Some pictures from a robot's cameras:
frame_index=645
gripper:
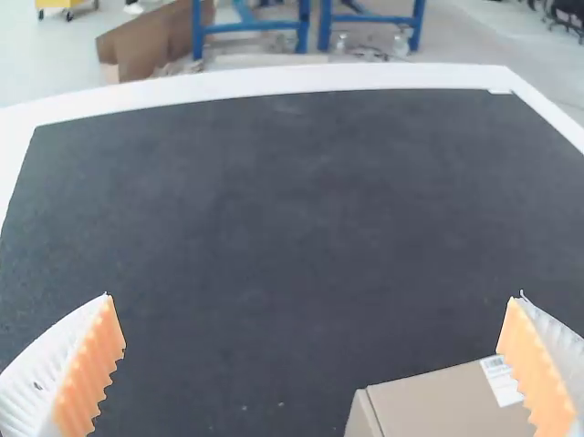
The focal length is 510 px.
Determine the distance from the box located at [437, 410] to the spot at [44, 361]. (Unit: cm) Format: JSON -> {"value_cm": 28.3}
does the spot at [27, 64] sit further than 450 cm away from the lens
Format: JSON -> {"value": false}
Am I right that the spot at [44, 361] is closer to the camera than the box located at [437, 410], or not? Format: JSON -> {"value": true}
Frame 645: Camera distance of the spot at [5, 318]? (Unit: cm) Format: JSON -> {"value_cm": 44.3}
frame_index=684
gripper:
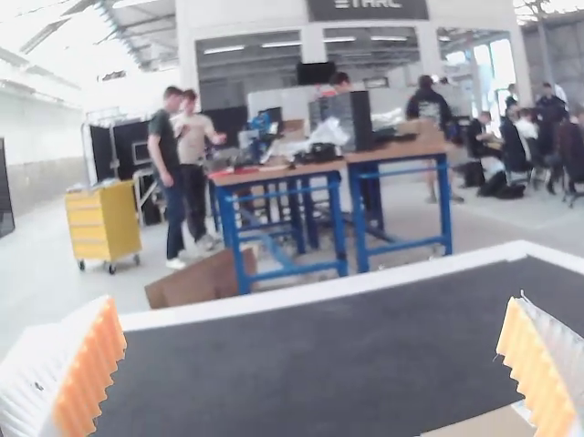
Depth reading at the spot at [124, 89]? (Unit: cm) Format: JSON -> {"value_cm": 674.1}
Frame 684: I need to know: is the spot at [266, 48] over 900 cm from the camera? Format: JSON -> {"value": false}
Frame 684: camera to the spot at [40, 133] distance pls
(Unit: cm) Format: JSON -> {"value_cm": 591.9}
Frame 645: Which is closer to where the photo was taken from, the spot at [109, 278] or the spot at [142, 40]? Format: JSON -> {"value": "spot at [109, 278]"}
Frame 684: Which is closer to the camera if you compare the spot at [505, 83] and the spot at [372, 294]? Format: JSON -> {"value": "spot at [372, 294]"}
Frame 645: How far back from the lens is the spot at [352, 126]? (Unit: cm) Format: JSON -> {"value_cm": 81.2}
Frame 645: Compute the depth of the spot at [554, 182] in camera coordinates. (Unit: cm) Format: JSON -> {"value_cm": 73.9}
